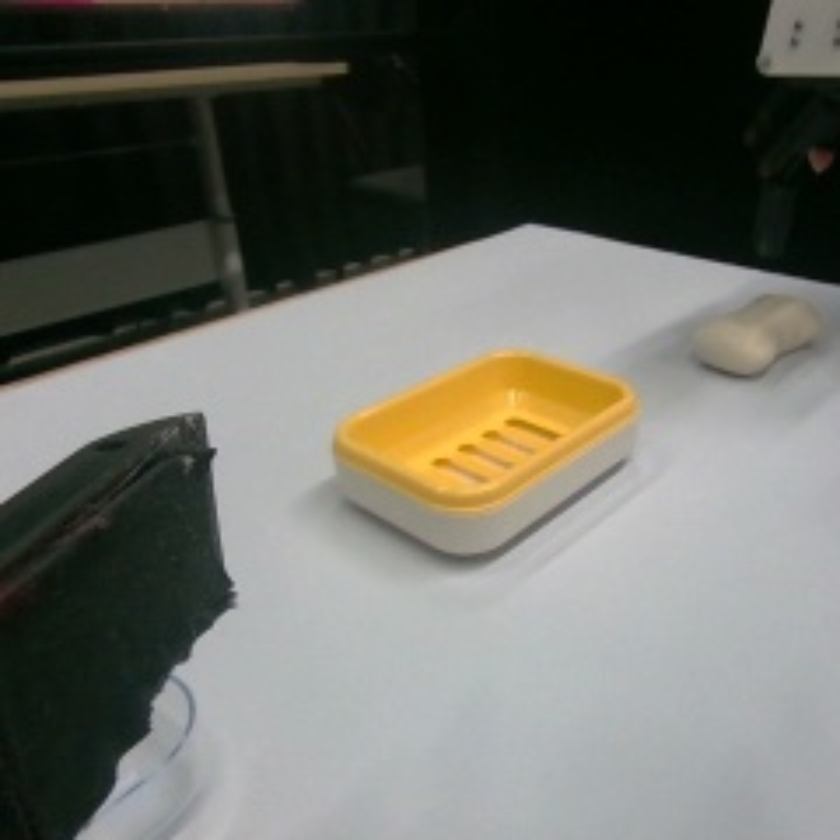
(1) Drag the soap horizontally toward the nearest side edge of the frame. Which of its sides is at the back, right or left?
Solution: left
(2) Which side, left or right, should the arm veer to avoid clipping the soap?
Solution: left
